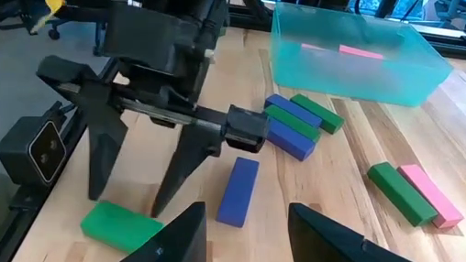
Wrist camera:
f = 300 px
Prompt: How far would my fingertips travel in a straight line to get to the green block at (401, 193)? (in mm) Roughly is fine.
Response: ~262 mm

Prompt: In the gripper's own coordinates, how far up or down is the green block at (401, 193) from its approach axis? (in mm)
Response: 82 mm down

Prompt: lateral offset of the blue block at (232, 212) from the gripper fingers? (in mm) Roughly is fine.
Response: 6 mm left

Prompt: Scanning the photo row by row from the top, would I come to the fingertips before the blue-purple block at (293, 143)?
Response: No

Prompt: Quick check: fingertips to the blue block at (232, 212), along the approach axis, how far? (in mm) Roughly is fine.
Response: ~135 mm

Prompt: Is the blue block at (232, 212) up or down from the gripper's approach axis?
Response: Down

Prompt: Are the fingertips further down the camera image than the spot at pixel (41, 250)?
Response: No

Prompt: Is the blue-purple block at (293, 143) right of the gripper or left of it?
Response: Right

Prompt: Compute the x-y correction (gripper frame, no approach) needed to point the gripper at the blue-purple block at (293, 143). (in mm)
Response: 65 mm right and 43 mm down

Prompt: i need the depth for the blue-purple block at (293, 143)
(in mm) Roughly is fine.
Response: ~341 mm

